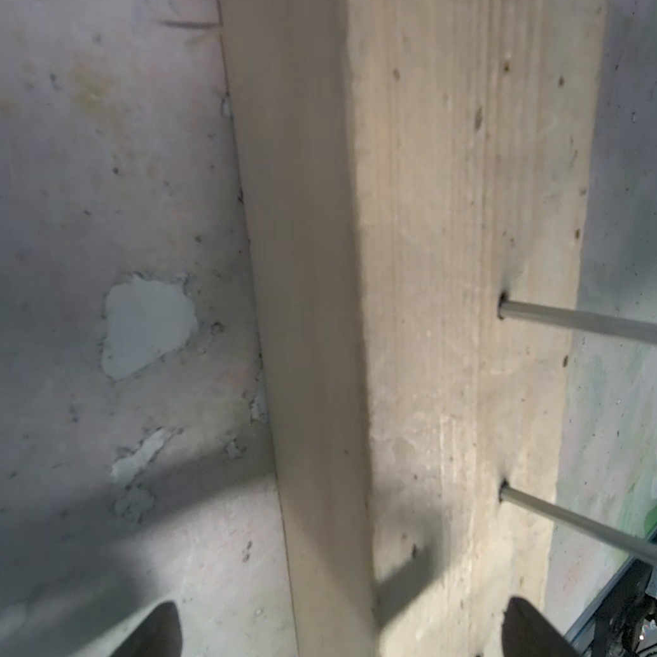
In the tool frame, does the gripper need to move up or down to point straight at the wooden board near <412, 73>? Move the gripper up.
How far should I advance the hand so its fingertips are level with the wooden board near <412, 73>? Roughly 2.4 centimeters ahead of the tips.
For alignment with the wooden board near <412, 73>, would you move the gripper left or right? Going by the photo, right.
